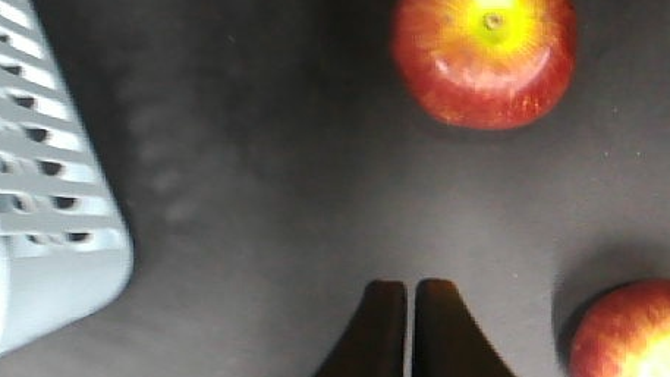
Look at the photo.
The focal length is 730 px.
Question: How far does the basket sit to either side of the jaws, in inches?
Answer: 6 inches left or so.

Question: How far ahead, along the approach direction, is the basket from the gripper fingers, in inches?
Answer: 6 inches ahead.

